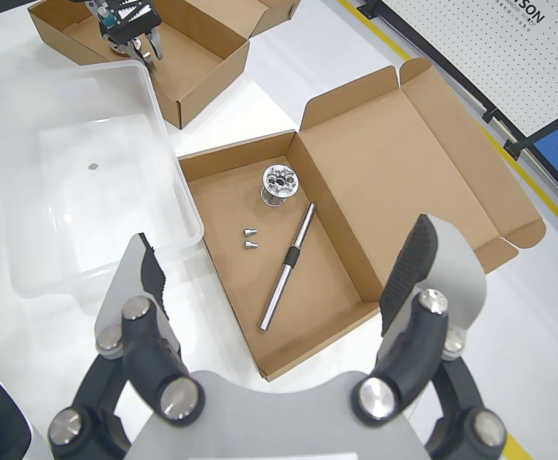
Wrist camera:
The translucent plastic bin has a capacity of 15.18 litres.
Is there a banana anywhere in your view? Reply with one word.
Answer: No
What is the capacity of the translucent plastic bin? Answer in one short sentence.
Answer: The translucent plastic bin has a capacity of 15.18 litres.
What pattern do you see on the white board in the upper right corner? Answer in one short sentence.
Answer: It has a regular grid of small dark holes.
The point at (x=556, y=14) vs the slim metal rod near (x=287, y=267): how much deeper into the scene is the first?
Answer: Roughly 62.5 cm.
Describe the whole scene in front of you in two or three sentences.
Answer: My gripper's two fingers are above a white surface, facing an open cardboard box that holds a few shiny metal parts. To the left is a translucent plastic bin, and behind it is another cardboard box with a second gripper reaching into it. A board covered in small holes stands in the upper right corner.
